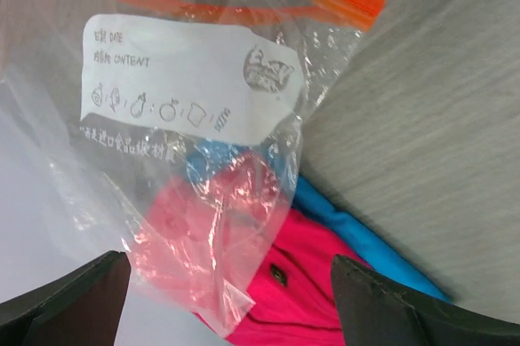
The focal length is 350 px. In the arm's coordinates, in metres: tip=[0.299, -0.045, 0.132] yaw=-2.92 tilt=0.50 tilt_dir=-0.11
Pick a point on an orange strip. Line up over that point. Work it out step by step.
Orange strip: at (358, 13)
Spot straight below the gripper: (310, 138)
Offset right in the image ≈ 0.021 m
Offset up in the image ≈ 0.082 m
Image right, in the arm's axes = (cos(yaw), sin(yaw)) = (cos(-2.92), sin(-2.92)) = (-0.976, -0.220)
Image up, in the arm's axes = (-sin(yaw), cos(yaw)) = (0.220, -0.976)
Move = offset right × image right + offset up × image up = 0.021 × (-0.976, -0.220) + 0.082 × (0.220, -0.976) = (-0.002, -0.085) m
New position = tip + move = (0.299, -0.045) + (-0.002, -0.085) = (0.297, -0.130) m
Distance to move = √((-0.002)² + (-0.085)²) = 0.085 m
Lined up before the move (within 0.02 m)? 0.085 ≥ 0.02, so no
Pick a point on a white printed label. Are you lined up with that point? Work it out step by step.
White printed label: at (222, 83)
Spot straight below the gripper: (310, 138)
Offset right in the image ≈ -0.032 m
Offset up in the image ≈ 0.050 m
Image right, in the arm's axes = (cos(yaw), sin(yaw)) = (cos(-2.92), sin(-2.92)) = (-0.976, -0.220)
Image up, in the arm's axes = (-sin(yaw), cos(yaw)) = (0.220, -0.976)
Move = offset right × image right + offset up × image up = -0.032 × (-0.976, -0.220) + 0.050 × (0.220, -0.976) = (0.042, -0.042) m
New position = tip + move = (0.299, -0.045) + (0.042, -0.042) = (0.341, -0.087) m
Distance to move = √(0.042² + (-0.042)²) = 0.059 m
Lined up (within 0.02 m)? 0.059 ≥ 0.02, so no
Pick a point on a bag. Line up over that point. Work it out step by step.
Bag: at (120, 88)
Spot straight below the gripper: (310, 138)
Offset right in the image ≈ -0.089 m
Offset up in the image ≈ 0.040 m
Image right, in the arm's axes = (cos(yaw), sin(yaw)) = (cos(-2.92), sin(-2.92)) = (-0.976, -0.220)
Image up, in the arm's axes = (-sin(yaw), cos(yaw)) = (0.220, -0.976)
Move = offset right × image right + offset up × image up = -0.089 × (-0.976, -0.220) + 0.040 × (0.220, -0.976) = (0.096, -0.019) m
New position = tip + move = (0.299, -0.045) + (0.096, -0.019) = (0.395, -0.064) m
Distance to move = √(0.096² + (-0.019)²) = 0.098 m
Lined up before the move (within 0.02 m)? 0.098 ≥ 0.02, so no
